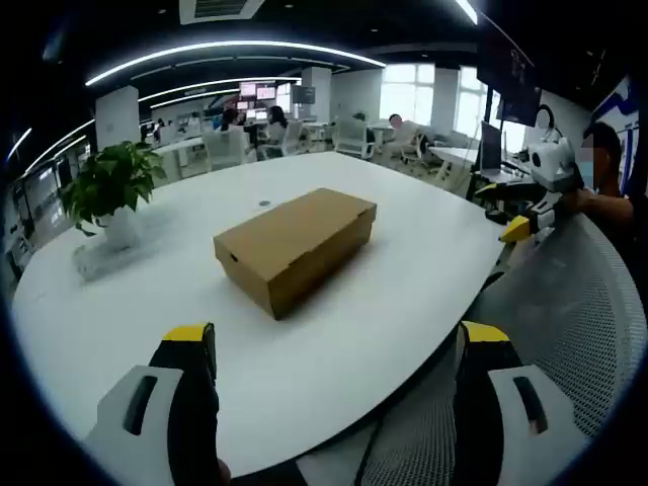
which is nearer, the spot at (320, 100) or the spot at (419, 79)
The spot at (419, 79)

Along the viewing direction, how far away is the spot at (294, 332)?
294 millimeters

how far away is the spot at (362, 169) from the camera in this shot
1027 millimeters

